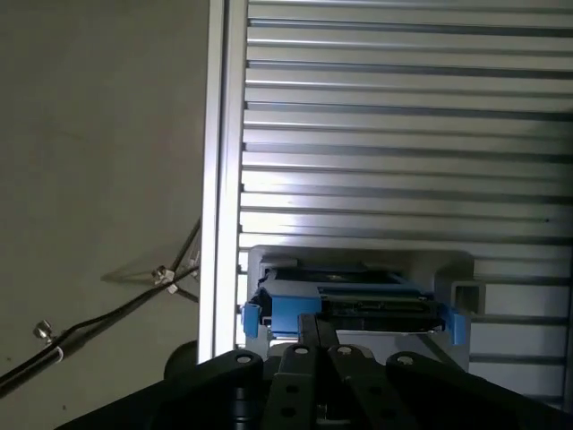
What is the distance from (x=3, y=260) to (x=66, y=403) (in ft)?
1.753

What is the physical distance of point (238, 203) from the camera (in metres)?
0.346

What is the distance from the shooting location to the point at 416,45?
335 millimetres

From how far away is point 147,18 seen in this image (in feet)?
3.826

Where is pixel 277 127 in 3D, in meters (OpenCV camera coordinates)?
(-0.011, -0.087, 0.342)

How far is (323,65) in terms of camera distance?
339 mm

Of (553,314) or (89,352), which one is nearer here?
(553,314)

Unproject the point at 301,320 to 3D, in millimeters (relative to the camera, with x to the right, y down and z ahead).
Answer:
(5, 43, 147)

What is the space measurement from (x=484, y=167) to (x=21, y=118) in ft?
4.602

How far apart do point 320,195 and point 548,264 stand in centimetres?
23.2

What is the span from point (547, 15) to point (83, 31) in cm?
132.6

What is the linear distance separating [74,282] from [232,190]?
1103 millimetres

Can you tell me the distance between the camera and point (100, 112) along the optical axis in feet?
3.853

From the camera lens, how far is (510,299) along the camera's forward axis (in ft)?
1.117

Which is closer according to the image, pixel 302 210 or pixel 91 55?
pixel 302 210

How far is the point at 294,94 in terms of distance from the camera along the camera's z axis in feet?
1.116

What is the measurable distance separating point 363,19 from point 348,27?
0.054 feet

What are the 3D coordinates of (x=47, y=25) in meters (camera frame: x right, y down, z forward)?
(-0.810, -0.643, 1.166)

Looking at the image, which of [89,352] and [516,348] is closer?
[516,348]

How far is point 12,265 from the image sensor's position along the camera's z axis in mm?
1178

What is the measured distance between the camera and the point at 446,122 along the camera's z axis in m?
0.337
